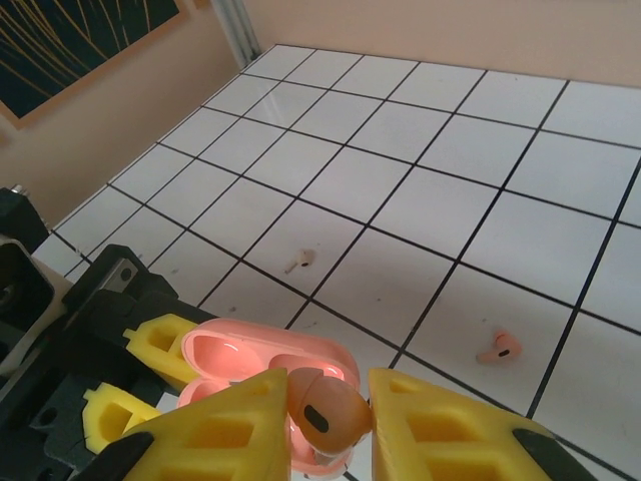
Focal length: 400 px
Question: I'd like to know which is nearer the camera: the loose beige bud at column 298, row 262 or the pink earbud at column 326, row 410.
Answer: the pink earbud

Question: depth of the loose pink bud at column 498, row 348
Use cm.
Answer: 30.6 cm

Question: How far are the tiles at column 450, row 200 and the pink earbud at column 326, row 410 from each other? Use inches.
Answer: 14.0 in

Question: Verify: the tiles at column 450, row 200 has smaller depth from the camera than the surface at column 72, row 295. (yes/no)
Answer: no

